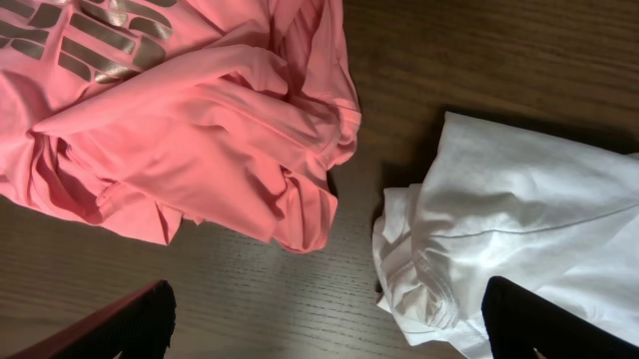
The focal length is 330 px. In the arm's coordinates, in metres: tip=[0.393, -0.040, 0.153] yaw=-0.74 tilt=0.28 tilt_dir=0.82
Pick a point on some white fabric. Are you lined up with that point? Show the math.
White fabric: pixel (520, 212)
Where the gripper would land: (320, 191)
Error right in the image ≈ 0.143 m
Error up in the image ≈ -0.013 m
Image right, in the arm's axes = (cos(yaw), sin(yaw)) = (cos(-0.74), sin(-0.74)) = (0.738, -0.674)
Image up, in the arm's axes = (-sin(yaw), cos(yaw)) = (0.674, 0.738)
Move = error right × image right + error up × image up = 0.143 × (0.738, -0.674) + (-0.013) × (0.674, 0.738) = (0.097, -0.106) m
Goal = tip + move = (0.393, -0.040) + (0.097, -0.106) = (0.490, -0.146) m
Distance to move = √(0.097² + (-0.106)²) = 0.144 m
Lined up (within 0.02 m)? 0.144 ≥ 0.02, so no
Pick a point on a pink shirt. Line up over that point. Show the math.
Pink shirt: pixel (181, 110)
Where the gripper would land: (320, 191)
Error right in the image ≈ -0.087 m
Error up in the image ≈ 0.056 m
Image right, in the arm's axes = (cos(yaw), sin(yaw)) = (cos(-0.74), sin(-0.74)) = (0.738, -0.674)
Image up, in the arm's axes = (-sin(yaw), cos(yaw)) = (0.674, 0.738)
Move = error right × image right + error up × image up = -0.087 × (0.738, -0.674) + 0.056 × (0.674, 0.738) = (-0.026, 0.100) m
Goal = tip + move = (0.393, -0.040) + (-0.026, 0.100) = (0.367, 0.060) m
Distance to move = √((-0.026)² + 0.100²) = 0.103 m
Lined up before moving (within 0.02 m)? 0.103 ≥ 0.02, so no
